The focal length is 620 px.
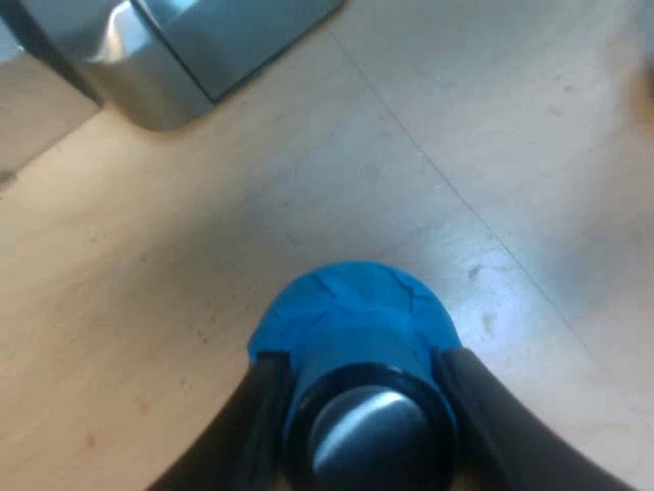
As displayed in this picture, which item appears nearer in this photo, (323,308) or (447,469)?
(447,469)

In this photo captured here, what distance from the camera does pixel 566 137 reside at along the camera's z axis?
8.17 inches

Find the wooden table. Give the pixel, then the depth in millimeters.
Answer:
(153, 266), 206 millimeters

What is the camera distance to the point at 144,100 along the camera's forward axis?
177 mm

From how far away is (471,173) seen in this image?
0.207 metres

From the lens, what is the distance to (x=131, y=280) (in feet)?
0.677

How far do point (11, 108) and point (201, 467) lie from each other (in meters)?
0.138

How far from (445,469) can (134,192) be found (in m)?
0.154

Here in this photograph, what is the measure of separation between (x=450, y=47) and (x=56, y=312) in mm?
158

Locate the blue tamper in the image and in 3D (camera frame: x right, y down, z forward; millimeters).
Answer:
[353,317], at (4, 12, 126)

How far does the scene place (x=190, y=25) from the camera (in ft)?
0.525

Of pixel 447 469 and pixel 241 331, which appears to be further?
pixel 241 331

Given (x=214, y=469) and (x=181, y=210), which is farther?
(x=181, y=210)

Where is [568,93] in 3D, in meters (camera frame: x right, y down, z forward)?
(0.078, -0.056, 0.208)

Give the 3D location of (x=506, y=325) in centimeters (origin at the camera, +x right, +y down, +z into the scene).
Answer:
(5.6, 2.1, 20.5)

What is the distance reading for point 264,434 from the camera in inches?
3.45

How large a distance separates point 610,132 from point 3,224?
20.4 cm

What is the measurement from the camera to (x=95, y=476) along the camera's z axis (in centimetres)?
20.3

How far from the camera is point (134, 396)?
20.4 centimetres
